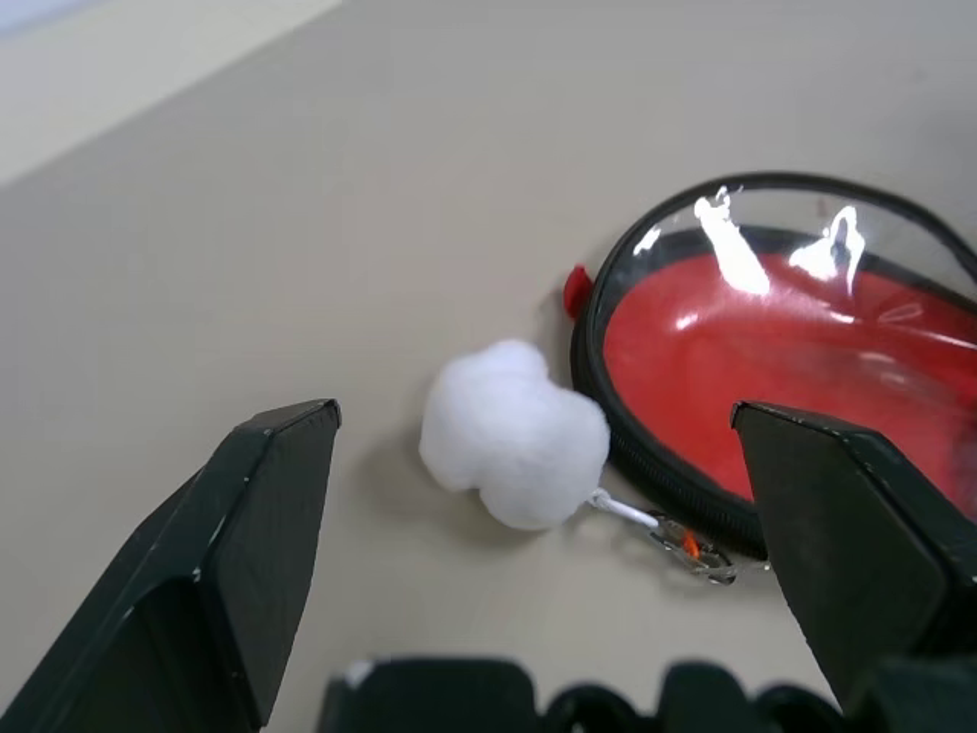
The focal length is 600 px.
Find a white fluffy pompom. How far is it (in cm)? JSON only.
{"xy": [507, 434], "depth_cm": 17.3}
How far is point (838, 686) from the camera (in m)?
0.072
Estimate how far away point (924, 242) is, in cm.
25.2
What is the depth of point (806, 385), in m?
0.217
